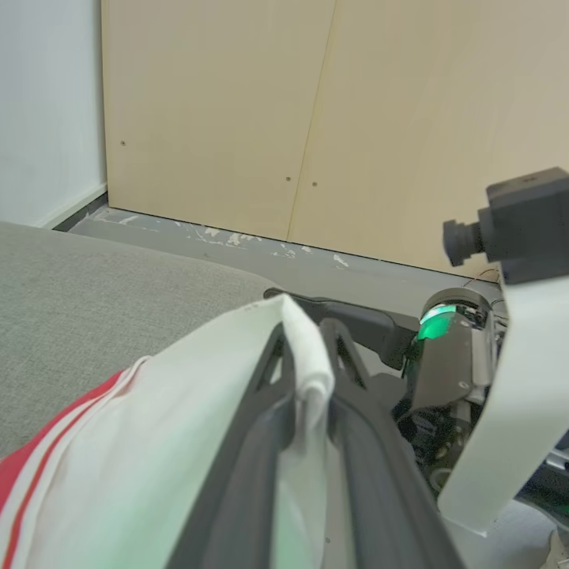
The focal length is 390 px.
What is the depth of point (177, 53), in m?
0.967
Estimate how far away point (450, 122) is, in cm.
107.6
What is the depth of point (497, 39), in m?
0.968
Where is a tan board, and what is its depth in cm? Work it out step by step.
Location: (209, 62)
Opposite edges: (105, 119), (310, 119)
Size in pixels = 310 - 105 = 205 px
Physical size ~ 56.3 cm
Distance from the camera = focal length * physical size / size in pixels = 390 * 56.3 / 205 = 107.1 cm
